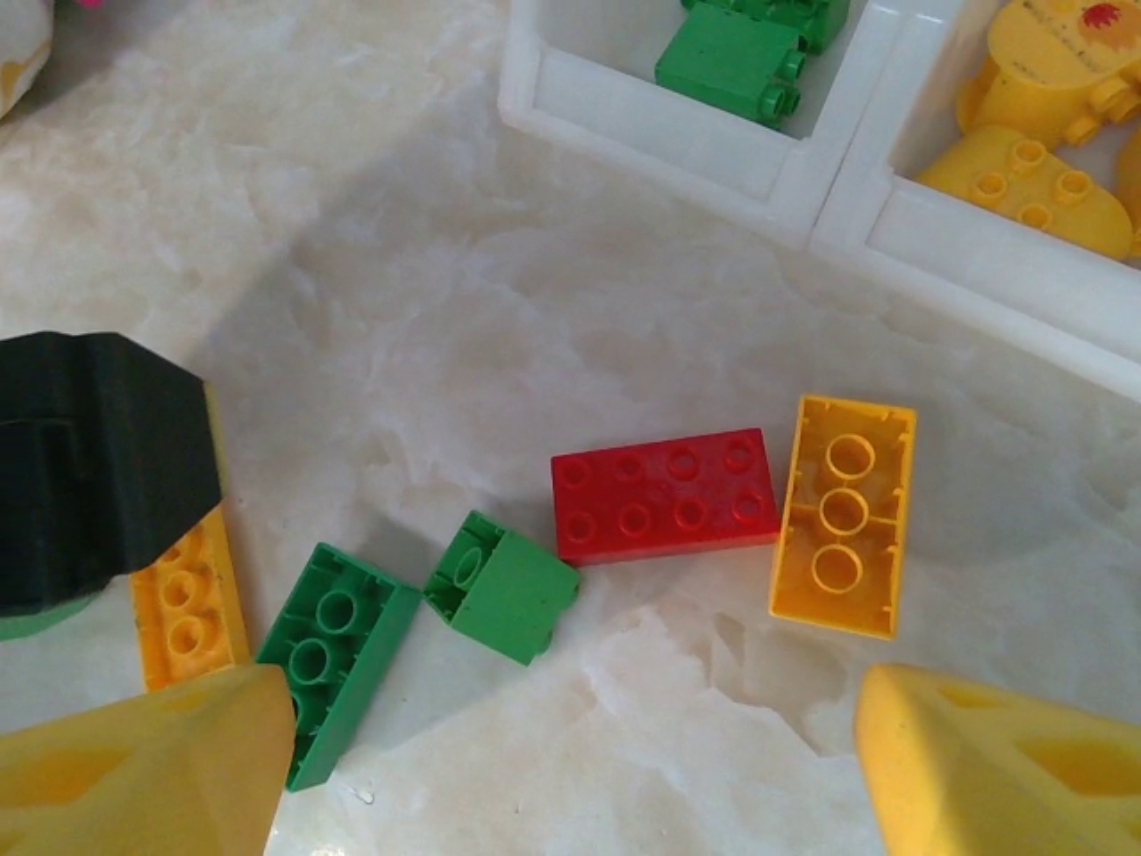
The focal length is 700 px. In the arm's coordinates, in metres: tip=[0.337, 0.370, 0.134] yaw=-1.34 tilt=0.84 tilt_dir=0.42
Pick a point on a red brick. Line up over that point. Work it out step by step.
Red brick: at (667, 496)
Going straight down, the gripper lands at: (658, 702)
Error right in the picture: about 0.007 m
Error up in the picture: about 0.056 m
Picture right, in the arm's axes = (cos(yaw), sin(yaw)) = (cos(-1.34), sin(-1.34)) = (0.229, -0.973)
Picture up, in the arm's axes = (-sin(yaw), cos(yaw)) = (0.973, 0.229)
Move = error right * picture right + error up * picture up = 0.007 * (0.229, -0.973) + 0.056 * (0.973, 0.229) = (0.056, 0.006) m
New position = tip + move = (0.337, 0.370) + (0.056, 0.006) = (0.393, 0.376) m
Distance to move = sqrt(0.056^2 + 0.006^2) = 0.056 m
Lined up already (within 0.02 m)? 0.056 >= 0.02, so no
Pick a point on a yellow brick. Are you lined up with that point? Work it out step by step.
Yellow brick: at (842, 516)
Going straight down, the gripper lands at: (658, 702)
Error right in the picture: about 0.055 m
Error up in the picture: about 0.049 m
Picture right, in the arm's axes = (cos(yaw), sin(yaw)) = (cos(-1.34), sin(-1.34)) = (0.229, -0.973)
Picture up, in the arm's axes = (-sin(yaw), cos(yaw)) = (0.973, 0.229)
Move = error right * picture right + error up * picture up = 0.055 * (0.229, -0.973) + 0.049 * (0.973, 0.229) = (0.060, -0.042) m
New position = tip + move = (0.337, 0.370) + (0.060, -0.042) = (0.397, 0.328) m
Distance to move = sqrt(0.060^2 + (-0.042)^2) = 0.073 m
Lined up (within 0.02 m)? 0.073 >= 0.02, so no
